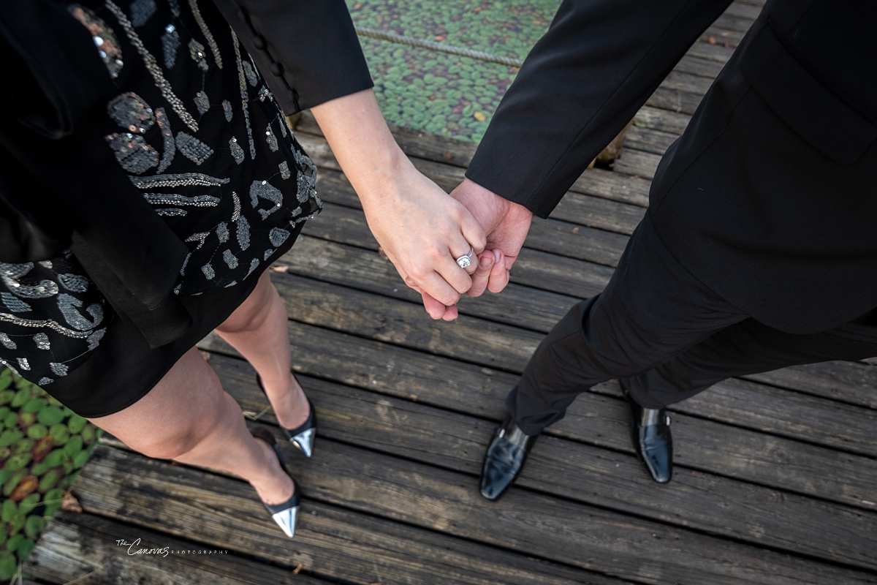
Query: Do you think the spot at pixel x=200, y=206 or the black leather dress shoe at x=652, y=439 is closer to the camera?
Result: the spot at pixel x=200, y=206
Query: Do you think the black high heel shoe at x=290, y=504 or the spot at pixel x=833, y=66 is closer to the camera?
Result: the spot at pixel x=833, y=66
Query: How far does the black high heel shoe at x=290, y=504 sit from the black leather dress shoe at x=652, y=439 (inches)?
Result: about 30.5 in
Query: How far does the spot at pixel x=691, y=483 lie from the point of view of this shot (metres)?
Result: about 1.267 m
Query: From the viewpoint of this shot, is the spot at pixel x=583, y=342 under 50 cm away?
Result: no
